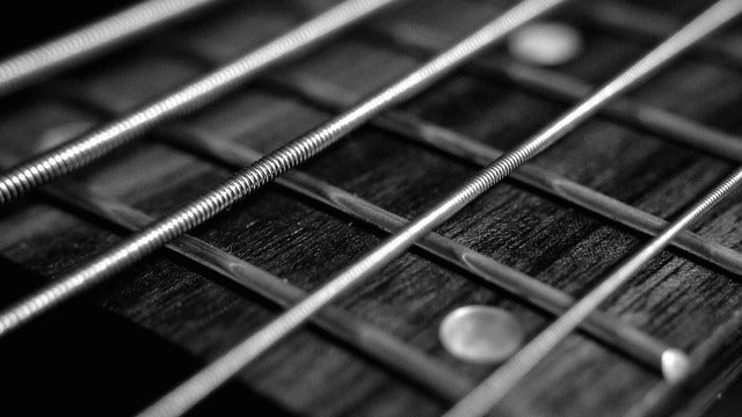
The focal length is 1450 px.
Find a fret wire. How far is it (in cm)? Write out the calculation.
Pixel: (388, 225)
Endpoints: (59, 90), (667, 350)
Span in pixels = sqrt((667 - 59)^2 + (350 - 90)^2) = 661 px
True span ≈ 5.3 cm
Distance = focal length * true span / span in pixels = 1450 * 5.3 / 661 = 11.6 cm
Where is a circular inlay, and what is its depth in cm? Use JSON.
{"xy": [480, 334], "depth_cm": 11.0}
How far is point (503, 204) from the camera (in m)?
0.12
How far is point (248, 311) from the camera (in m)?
0.11
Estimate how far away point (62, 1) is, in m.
0.15
